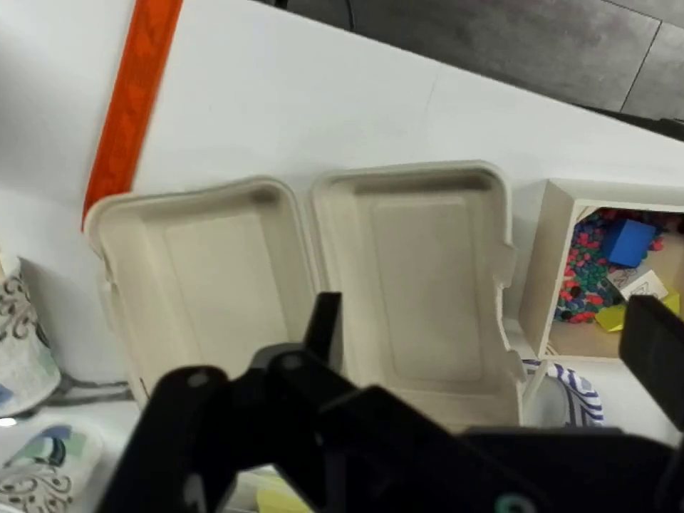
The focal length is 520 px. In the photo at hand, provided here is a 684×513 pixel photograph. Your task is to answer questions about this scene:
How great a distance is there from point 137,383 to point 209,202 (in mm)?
163

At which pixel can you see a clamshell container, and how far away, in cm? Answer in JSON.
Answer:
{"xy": [420, 286], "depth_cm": 40.8}

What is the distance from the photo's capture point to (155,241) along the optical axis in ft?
1.429

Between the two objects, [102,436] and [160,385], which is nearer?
[160,385]

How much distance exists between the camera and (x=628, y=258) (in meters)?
0.403

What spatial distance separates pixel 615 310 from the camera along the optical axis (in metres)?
0.435

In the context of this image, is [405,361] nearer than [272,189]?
No

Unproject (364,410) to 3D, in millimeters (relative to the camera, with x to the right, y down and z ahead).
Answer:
(4, 27, 91)

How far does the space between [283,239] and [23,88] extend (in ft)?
0.725

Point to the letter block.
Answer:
[644, 286]

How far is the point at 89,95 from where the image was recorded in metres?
0.409

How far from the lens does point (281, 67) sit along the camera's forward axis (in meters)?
0.393

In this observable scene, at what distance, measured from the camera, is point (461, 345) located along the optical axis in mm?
415

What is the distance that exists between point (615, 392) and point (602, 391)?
12 millimetres

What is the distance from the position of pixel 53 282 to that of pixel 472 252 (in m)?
0.359

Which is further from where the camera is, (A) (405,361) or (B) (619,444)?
(A) (405,361)

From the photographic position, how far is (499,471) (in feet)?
0.242

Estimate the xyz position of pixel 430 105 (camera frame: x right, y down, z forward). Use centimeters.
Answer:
(6.8, -11.6, 39.6)

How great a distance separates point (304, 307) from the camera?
1.453 ft
